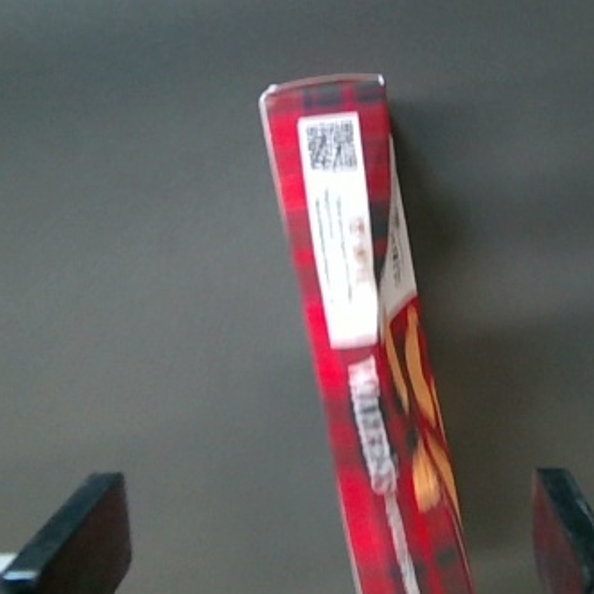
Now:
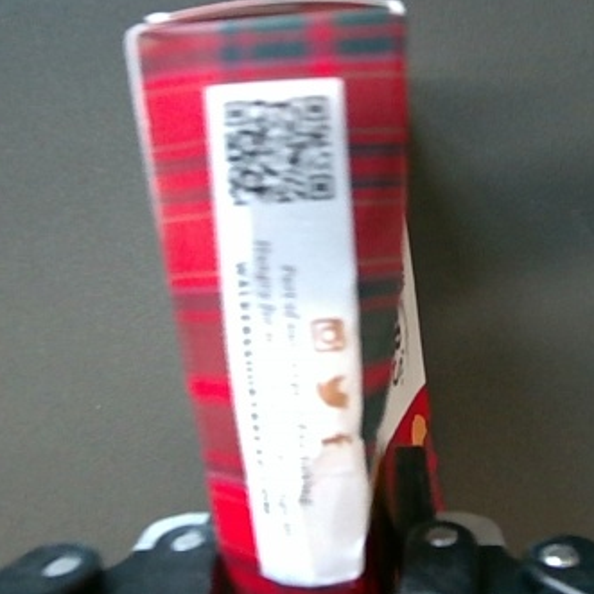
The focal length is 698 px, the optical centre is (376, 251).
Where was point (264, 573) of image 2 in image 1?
[332, 343]
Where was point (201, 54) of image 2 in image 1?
[295, 105]
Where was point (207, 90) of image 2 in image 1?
[298, 120]
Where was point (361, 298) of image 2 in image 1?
[370, 212]
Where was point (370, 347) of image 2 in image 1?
[376, 234]
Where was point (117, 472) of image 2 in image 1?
[222, 360]
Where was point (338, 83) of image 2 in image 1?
[356, 114]
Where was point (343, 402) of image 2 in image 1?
[367, 257]
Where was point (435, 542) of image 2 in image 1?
on the gripper
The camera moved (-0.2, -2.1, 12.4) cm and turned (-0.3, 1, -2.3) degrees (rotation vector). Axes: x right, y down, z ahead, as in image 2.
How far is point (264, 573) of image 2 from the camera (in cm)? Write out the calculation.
In image 1: (332, 343)
Lens distortion: small
Without the rotation = (332, 343) rotated by (0.3, -1, 2.3) degrees = (316, 337)
Disparity in y = 337 - 573 = -236 px
Pixels from centre = 337 - 251 = 86 px
Depth = (focal length * move down - pixels from centre * move ahead) / disparity = (698 * (-2.1) - 86 * 12.4) / (-236) = (-1465.8 - 1066.4) / (-236) = -2532.2 / (-236) = 10.7 cm
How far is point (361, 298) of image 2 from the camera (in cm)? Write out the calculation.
In image 1: (370, 212)
Lens distortion: small
Without the rotation = (370, 212) rotated by (0.3, -1, 2.3) degrees = (359, 208)
Disparity in y = 208 - 298 = -90 px
Pixels from centre = 208 - 251 = -43 px
Depth = (focal length * move down - pixels from centre * move ahead) / disparity = (698 * (-2.1) - (-43) * 12.4) / (-90) = (-1465.8 - (-533.2)) / (-90) = -932.6 / (-90) = 10.4 cm
